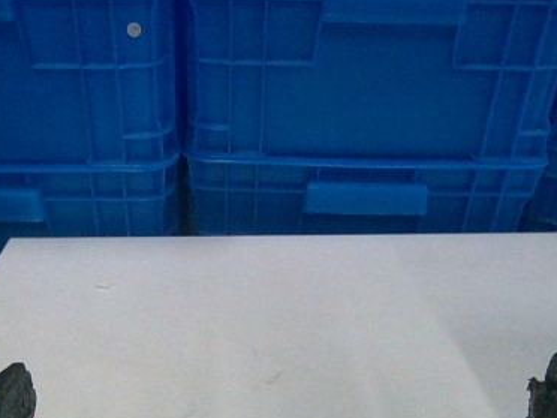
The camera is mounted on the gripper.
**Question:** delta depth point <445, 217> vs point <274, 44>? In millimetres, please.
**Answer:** 77

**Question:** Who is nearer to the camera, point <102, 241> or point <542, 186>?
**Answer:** point <102, 241>

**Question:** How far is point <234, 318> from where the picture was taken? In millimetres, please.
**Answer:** 410

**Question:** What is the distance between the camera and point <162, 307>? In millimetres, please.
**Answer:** 416

